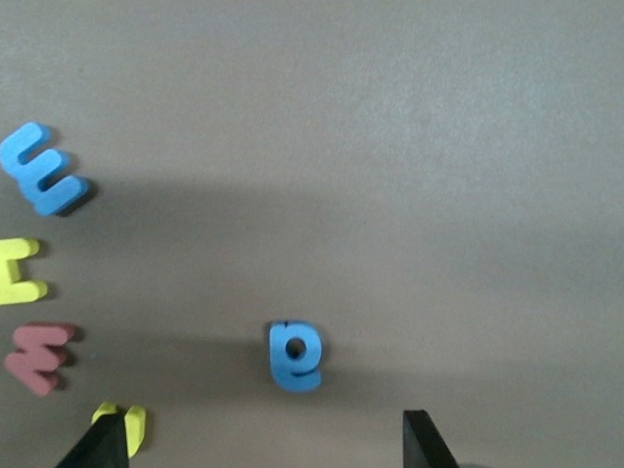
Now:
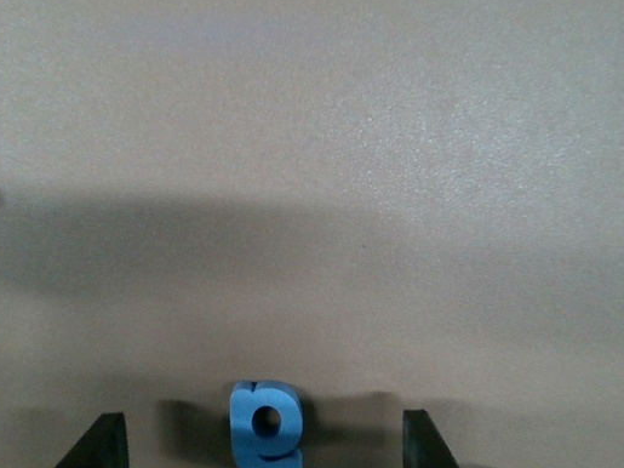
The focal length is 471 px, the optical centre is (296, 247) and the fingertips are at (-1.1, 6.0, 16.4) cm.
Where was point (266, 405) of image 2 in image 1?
[295, 337]
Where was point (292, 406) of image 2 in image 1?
[314, 338]
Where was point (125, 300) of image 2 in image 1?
[190, 263]
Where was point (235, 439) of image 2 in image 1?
[273, 362]
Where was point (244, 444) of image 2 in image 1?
[279, 365]
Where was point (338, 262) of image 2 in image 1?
[346, 234]
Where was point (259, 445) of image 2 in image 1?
[290, 366]
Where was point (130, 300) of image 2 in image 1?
[193, 263]
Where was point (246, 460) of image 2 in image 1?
[281, 376]
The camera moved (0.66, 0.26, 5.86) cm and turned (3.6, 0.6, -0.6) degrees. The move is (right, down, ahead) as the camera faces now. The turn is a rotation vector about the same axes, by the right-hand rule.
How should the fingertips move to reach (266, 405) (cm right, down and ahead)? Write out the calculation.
Match in image 1: (295, 337)
Lens distortion: small
Without the rotation = (295, 337) rotated by (-3.6, -0.6, 0.6) degrees = (289, 368)
Parallax in y = 368 - 405 = -37 px
Pixels from centre = 368 - 247 = 121 px
Depth = (focal length * move down - pixels from centre * move ahead) / parallax = (471 * 0.26 - 121 * 5.86) / (-37) = (122.46 - 709.06) / (-37) = -586.6 / (-37) = 15.9 cm
Right of the camera = (x - centre x) * depth / focal length = (266 - 296) * 15.9 / 471 = -1.0 cm
Down from the camera = (y - centre y) * depth / focal length = (405 - 247) * 15.9 / 471 = 5.3 cm
Offset = (right, down, depth) - fingertips = (-1.0, 5.3, 15.9) - (-1.1, 6.0, 16.4) = (0.1, -0.7, -0.5) cm
If I closed now, would that point be between the fingertips? yes
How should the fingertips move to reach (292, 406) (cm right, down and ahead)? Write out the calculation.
Match in image 1: (314, 338)
Lens distortion: small
Without the rotation = (314, 338) rotated by (-3.6, -0.6, 0.6) degrees = (308, 369)
Parallax in y = 369 - 406 = -37 px
Pixels from centre = 369 - 247 = 122 px
Depth = (focal length * move down - pixels from centre * move ahead) / parallax = (471 * 0.26 - 122 * 5.86) / (-37) = (122.46 - 714.92) / (-37) = -592.46 / (-37) = 16.0 cm
Right of the camera = (x - centre x) * depth / focal length = (292 - 296) * 16.0 / 471 = -0.1 cm
Down from the camera = (y - centre y) * depth / focal length = (406 - 247) * 16.0 / 471 = 5.4 cm
Offset = (right, down, depth) - fingertips = (-0.1, 5.4, 16.0) - (-1.1, 6.0, 16.4) = (1.0, -0.6, -0.4) cm
If I closed now, would that point be between the fingertips? yes
